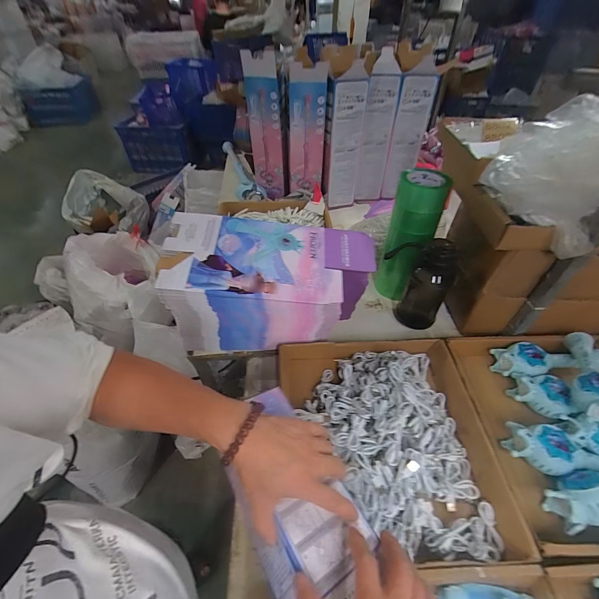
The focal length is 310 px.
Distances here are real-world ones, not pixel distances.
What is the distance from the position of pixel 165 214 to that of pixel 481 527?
5.992ft

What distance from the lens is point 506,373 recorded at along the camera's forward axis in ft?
2.164

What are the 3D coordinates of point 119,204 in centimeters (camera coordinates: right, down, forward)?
(-99.7, -52.4, 172.4)

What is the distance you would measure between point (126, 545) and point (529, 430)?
0.626m

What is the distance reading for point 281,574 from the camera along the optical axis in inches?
12.71

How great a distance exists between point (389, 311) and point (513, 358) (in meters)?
0.289

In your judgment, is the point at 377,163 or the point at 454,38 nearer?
the point at 377,163

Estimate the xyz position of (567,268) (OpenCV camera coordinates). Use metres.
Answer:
(0.500, -0.057, 0.582)

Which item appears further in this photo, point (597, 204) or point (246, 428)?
point (597, 204)

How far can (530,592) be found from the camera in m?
0.444

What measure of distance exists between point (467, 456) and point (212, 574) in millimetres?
914

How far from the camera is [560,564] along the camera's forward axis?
434mm

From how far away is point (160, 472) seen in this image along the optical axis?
118.0 cm

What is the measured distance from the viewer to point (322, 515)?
0.328m

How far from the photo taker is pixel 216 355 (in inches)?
29.13

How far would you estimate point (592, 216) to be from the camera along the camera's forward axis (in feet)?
1.706

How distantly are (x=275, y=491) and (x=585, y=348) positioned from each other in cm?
71.9

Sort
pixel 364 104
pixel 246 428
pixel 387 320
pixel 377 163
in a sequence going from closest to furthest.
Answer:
1. pixel 246 428
2. pixel 387 320
3. pixel 364 104
4. pixel 377 163

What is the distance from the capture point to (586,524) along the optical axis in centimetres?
46.7

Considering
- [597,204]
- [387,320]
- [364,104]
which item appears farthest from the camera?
[364,104]

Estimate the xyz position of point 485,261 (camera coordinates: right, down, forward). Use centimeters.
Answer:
(39.0, -8.0, 65.4)

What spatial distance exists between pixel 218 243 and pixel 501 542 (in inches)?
26.99
